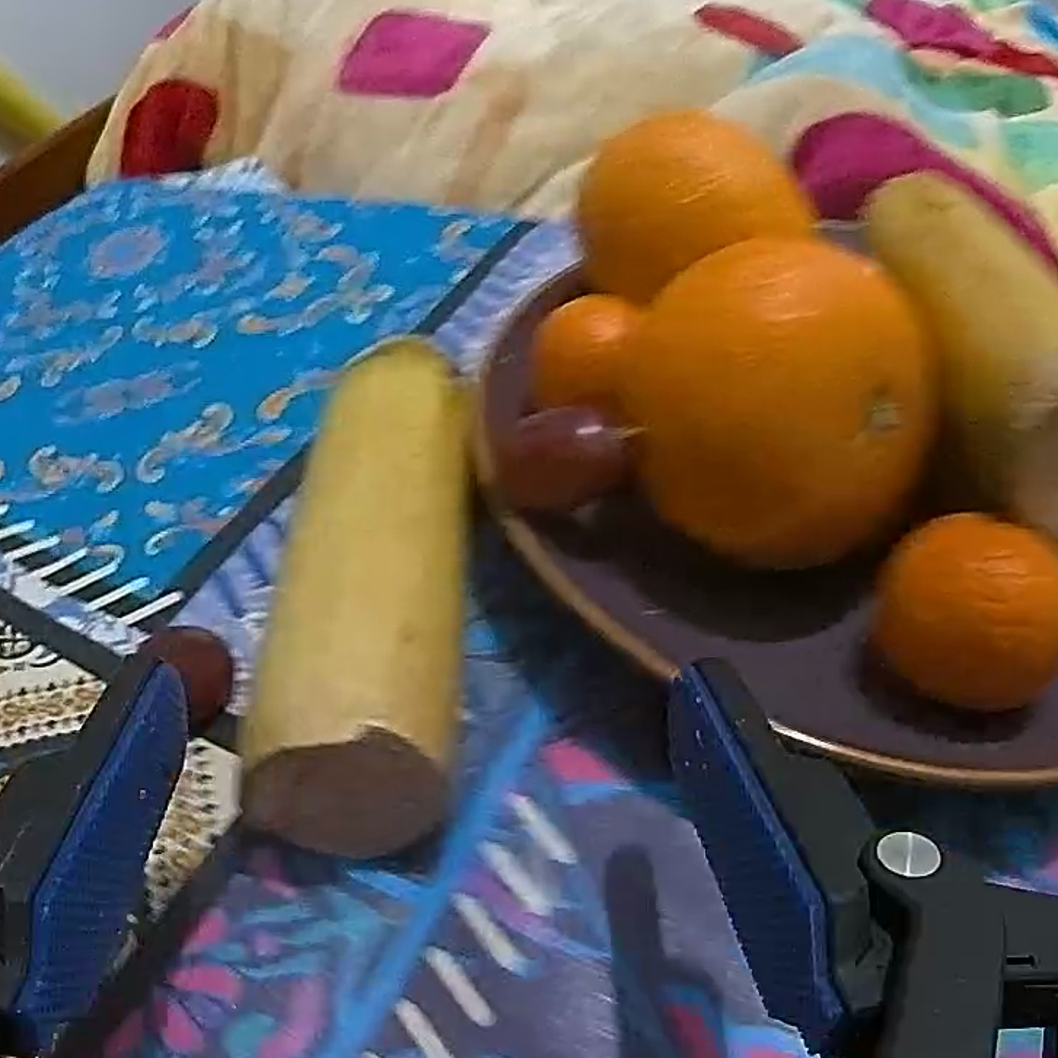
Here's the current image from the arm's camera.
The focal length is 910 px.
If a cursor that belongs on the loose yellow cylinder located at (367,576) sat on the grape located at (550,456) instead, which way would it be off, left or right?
right
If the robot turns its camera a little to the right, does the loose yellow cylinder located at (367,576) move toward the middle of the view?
no
